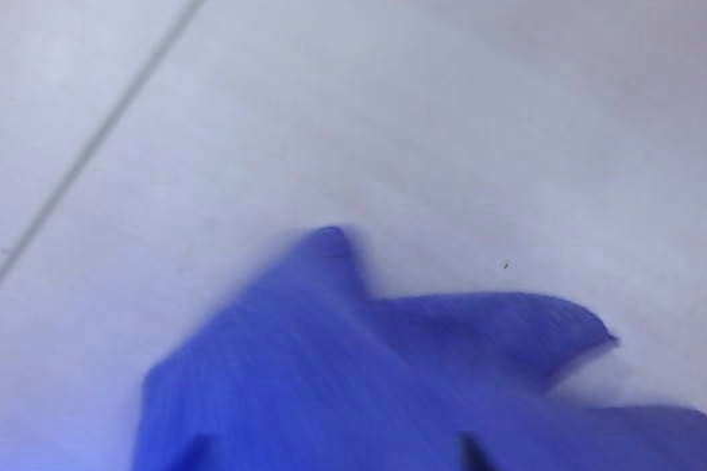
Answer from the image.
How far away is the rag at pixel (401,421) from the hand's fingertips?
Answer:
12.0 cm
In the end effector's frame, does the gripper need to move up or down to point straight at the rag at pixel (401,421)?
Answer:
down
